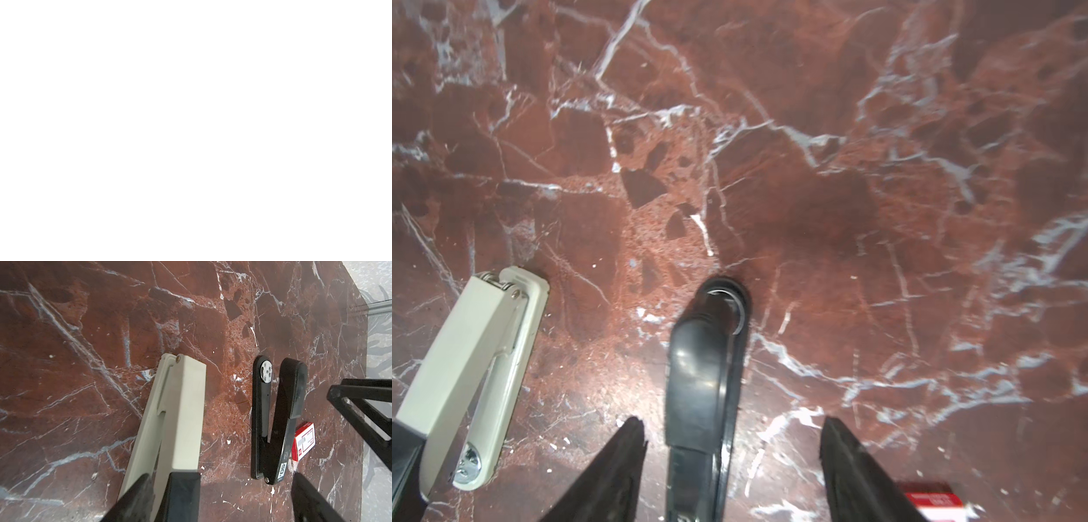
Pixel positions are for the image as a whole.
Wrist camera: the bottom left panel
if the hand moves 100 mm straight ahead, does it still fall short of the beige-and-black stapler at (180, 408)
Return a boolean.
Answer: false
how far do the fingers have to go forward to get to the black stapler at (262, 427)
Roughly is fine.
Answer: 0.15 m
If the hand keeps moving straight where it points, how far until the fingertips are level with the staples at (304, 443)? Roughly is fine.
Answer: 0.20 m
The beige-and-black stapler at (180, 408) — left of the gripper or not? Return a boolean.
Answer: true
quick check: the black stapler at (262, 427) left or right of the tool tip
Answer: right
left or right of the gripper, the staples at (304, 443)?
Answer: right
